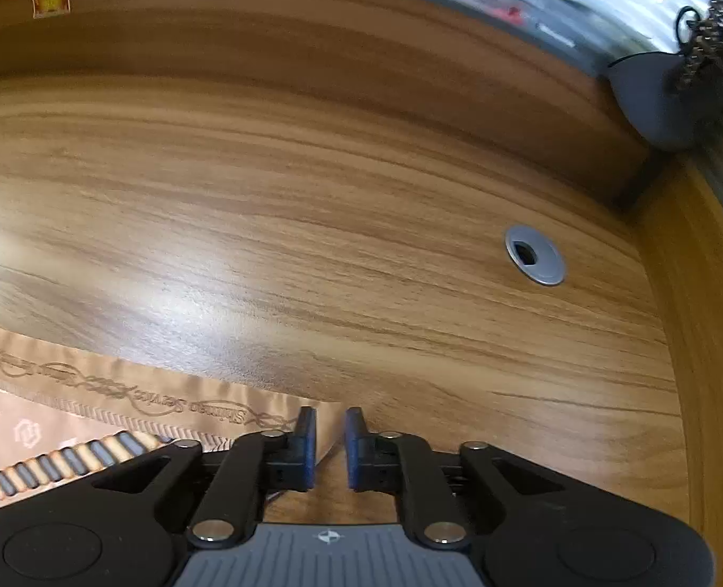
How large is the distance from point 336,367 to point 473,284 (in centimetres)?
11.5

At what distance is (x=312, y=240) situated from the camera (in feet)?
0.817

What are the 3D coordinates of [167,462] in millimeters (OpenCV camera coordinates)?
(-41, 35, 71)

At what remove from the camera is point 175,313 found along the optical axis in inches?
7.83

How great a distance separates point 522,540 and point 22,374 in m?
0.233

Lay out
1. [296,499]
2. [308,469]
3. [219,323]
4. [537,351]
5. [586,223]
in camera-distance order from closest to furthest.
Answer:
[308,469], [296,499], [219,323], [537,351], [586,223]

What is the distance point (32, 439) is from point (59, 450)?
1.9 cm

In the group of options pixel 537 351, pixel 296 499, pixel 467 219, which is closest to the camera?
pixel 296 499

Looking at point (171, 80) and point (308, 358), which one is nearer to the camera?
point (308, 358)

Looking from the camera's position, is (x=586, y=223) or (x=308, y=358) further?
(x=586, y=223)

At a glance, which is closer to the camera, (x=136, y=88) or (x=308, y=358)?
(x=308, y=358)

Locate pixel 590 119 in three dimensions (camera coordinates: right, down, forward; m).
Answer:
(0.246, -0.188, 0.344)

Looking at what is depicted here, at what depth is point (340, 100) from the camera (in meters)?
0.358

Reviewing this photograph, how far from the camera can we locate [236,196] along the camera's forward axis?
0.255 meters

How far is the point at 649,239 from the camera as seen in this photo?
365 mm

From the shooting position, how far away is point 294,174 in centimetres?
28.0

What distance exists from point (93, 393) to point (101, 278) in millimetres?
72

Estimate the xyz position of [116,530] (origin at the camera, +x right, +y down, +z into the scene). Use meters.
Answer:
(-0.037, 0.036, 0.044)

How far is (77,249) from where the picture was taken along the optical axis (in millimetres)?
204

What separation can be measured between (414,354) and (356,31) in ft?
0.967

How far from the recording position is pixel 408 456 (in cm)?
8.3

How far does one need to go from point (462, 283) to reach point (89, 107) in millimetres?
370

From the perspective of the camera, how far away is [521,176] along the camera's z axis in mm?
362
